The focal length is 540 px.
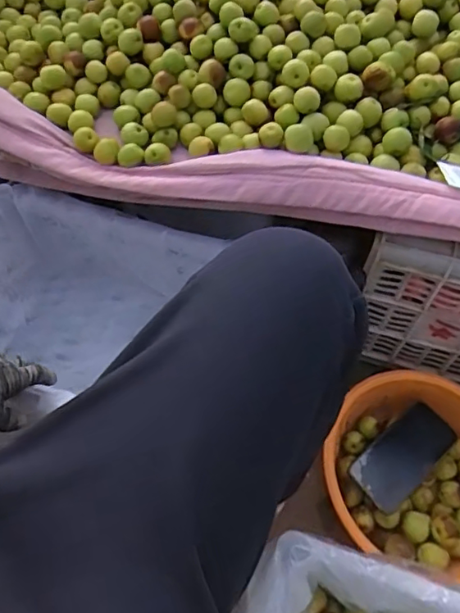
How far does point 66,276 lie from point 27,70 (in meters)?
0.335

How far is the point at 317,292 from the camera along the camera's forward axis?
0.387m

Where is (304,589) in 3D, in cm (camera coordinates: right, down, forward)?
(7.1, 26.1, 55.2)

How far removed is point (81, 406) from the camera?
405 mm

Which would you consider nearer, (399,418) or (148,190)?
(148,190)

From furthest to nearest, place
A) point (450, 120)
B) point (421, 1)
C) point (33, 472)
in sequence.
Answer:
1. point (421, 1)
2. point (450, 120)
3. point (33, 472)

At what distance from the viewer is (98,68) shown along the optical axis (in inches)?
27.07

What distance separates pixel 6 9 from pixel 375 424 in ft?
2.720

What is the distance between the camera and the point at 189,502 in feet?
1.170

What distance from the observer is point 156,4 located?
711 millimetres

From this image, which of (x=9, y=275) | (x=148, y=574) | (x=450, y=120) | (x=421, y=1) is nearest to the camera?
(x=148, y=574)

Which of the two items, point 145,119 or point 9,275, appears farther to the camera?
point 9,275

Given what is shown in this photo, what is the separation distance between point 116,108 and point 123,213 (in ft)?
0.480

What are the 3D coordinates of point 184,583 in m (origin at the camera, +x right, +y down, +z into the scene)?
(-0.026, 0.155, 0.338)

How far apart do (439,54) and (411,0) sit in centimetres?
9.9

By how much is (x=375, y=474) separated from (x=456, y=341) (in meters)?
0.217

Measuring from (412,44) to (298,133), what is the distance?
0.753ft

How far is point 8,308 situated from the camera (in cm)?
86.6

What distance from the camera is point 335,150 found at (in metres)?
0.640

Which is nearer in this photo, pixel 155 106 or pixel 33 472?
pixel 33 472

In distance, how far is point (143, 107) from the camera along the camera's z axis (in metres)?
0.687

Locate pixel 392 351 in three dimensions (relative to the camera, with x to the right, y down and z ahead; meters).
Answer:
(0.252, 0.064, 0.857)

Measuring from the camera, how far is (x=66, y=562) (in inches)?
13.86
